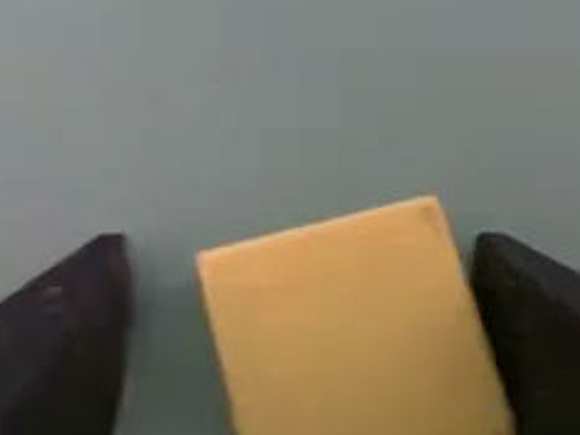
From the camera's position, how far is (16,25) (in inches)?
3.99

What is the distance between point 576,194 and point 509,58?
0.063ft

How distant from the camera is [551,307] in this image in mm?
88

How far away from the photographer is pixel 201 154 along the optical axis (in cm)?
10.0

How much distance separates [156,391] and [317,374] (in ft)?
0.07

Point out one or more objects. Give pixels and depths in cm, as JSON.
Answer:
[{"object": "yellow block", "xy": [349, 347], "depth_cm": 8.7}]

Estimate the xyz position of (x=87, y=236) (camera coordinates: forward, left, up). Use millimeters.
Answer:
(98, 25, -2)

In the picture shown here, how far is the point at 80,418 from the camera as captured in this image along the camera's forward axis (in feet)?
0.28

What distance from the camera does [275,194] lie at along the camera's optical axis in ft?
0.33

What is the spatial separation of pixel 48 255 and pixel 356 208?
38mm

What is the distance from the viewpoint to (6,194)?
0.322 feet

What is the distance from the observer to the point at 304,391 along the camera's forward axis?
86mm

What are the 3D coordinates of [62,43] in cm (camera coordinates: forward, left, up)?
(10.1, 3.0, 2.3)

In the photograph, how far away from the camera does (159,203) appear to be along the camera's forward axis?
0.10 meters

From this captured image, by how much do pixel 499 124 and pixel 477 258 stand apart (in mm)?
17
